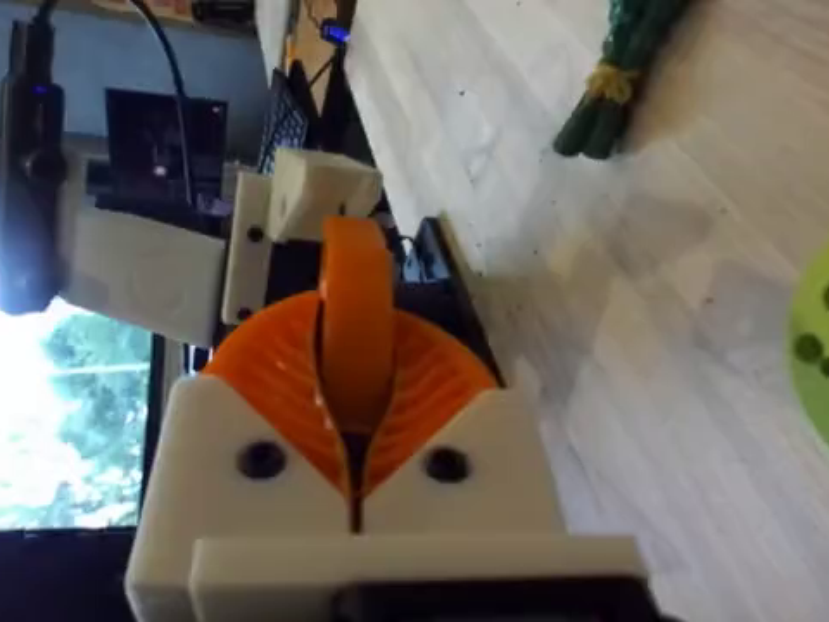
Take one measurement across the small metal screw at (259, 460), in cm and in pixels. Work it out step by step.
True size: about 1.1 cm
Endpoints: (239, 460), (285, 460)
Size in pixels = 285 - 239 = 46 px
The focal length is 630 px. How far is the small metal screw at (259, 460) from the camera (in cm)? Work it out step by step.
Depth = focal length * true size / size in pixels = 630 * 1.1 / 46 = 15.1 cm
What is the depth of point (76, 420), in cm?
345.8
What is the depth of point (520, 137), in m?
0.42
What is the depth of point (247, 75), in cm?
325.2
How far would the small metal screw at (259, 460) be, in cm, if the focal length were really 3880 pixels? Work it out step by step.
Depth = focal length * true size / size in pixels = 3880 * 1.1 / 46 = 92.8 cm
